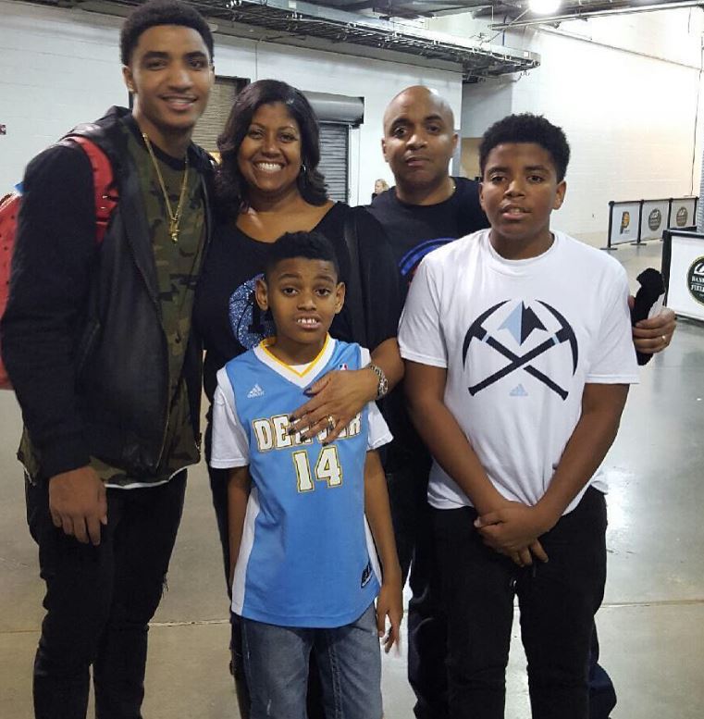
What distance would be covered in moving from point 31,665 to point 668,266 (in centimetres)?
736

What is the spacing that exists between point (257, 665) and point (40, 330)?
2.56 feet

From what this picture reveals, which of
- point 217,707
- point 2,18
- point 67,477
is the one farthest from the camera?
point 2,18

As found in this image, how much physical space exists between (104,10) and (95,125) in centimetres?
876

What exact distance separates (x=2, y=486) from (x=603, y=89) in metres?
16.6

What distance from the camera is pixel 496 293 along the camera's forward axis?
154 cm

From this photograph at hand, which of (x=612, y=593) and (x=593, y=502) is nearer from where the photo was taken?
(x=593, y=502)

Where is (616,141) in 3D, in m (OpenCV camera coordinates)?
(6.27, -5.17, 17.72)

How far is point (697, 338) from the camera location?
7.39 metres

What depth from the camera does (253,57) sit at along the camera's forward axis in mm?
11195

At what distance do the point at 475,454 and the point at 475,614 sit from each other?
345 millimetres

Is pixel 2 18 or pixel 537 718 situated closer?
pixel 537 718

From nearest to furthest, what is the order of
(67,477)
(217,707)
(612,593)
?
1. (67,477)
2. (217,707)
3. (612,593)

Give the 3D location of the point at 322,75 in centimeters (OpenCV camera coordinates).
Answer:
(-49, -468, 1233)

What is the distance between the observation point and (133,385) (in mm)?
1510

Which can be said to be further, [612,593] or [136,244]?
[612,593]

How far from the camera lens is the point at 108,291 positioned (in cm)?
148

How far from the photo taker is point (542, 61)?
15578mm

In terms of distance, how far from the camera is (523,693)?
226 cm

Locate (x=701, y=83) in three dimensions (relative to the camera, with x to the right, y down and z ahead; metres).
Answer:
(9.65, -7.61, 20.64)

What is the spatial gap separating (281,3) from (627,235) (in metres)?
9.21

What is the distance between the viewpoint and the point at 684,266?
775cm

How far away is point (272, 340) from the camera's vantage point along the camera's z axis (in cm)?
158
